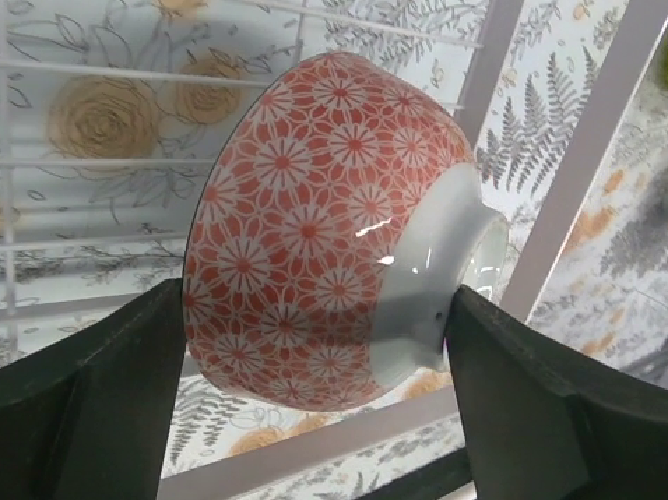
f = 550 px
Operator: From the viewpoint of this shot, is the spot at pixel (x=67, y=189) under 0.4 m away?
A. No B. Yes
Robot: B
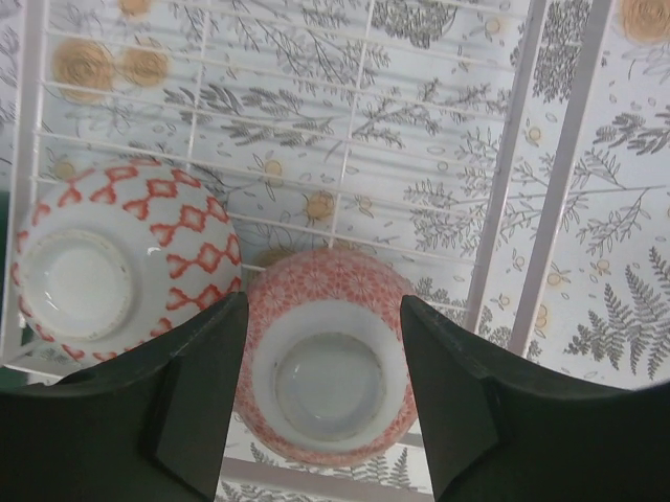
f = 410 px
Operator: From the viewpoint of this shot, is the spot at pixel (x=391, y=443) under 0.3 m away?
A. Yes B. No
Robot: A
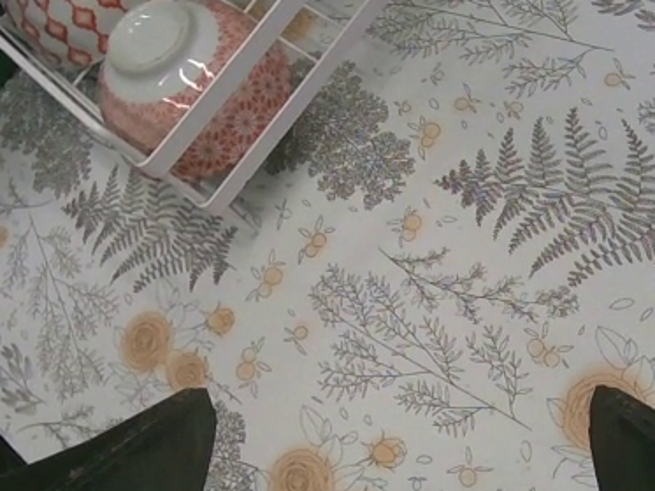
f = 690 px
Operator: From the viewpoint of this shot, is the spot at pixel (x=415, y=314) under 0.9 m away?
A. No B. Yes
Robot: B
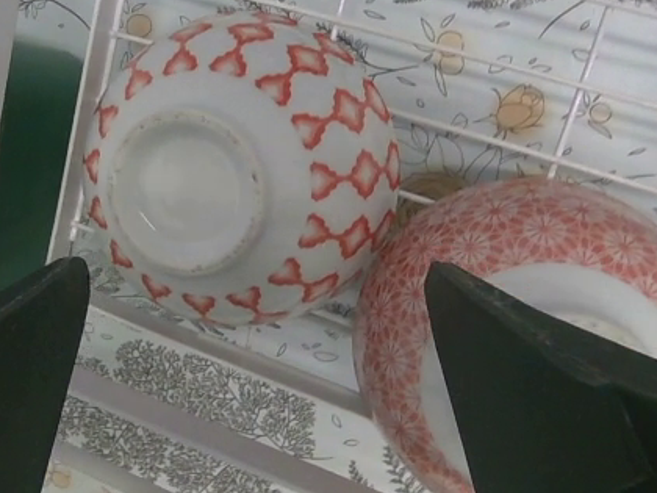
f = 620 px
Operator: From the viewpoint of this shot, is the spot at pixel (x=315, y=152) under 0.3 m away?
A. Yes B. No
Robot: A
